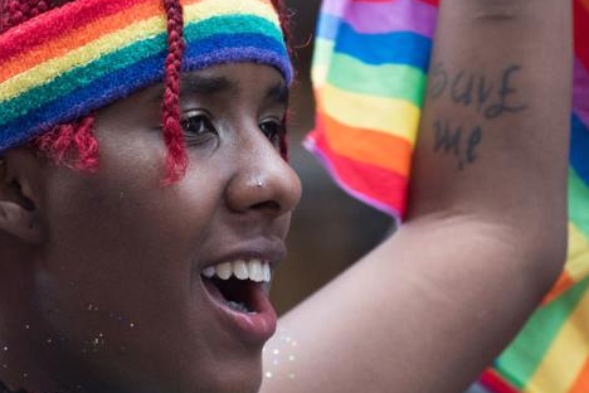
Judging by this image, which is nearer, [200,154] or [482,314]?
[200,154]

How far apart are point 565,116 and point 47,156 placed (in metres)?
1.20

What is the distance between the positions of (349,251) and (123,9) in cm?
1159

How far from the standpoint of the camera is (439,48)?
15.7 feet

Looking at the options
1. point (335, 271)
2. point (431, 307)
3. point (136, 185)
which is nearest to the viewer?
point (136, 185)

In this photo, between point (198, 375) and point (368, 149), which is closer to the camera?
point (198, 375)

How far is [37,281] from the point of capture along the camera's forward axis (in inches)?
145

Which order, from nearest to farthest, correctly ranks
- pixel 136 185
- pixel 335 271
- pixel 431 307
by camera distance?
pixel 136 185
pixel 431 307
pixel 335 271

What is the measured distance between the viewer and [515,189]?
467 centimetres

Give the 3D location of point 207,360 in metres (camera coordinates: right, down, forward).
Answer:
(-0.09, 0.16, 3.68)

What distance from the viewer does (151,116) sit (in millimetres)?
3653

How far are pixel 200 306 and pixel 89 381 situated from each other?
5.3 inches

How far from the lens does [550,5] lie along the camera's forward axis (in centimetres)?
462

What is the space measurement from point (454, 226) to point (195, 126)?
40.5 inches

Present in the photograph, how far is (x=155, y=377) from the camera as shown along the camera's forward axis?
3663 mm

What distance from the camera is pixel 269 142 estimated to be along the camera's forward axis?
386 cm

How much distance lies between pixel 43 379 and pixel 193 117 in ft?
0.98

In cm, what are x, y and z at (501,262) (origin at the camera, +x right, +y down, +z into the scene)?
(26, 8, 463)

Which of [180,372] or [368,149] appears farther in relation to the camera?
[368,149]

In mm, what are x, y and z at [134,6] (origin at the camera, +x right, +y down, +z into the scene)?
(-157, -185, 3658)

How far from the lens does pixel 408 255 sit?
4.68 metres

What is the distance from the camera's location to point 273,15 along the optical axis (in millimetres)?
3905

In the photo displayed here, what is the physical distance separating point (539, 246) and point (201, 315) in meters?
1.08
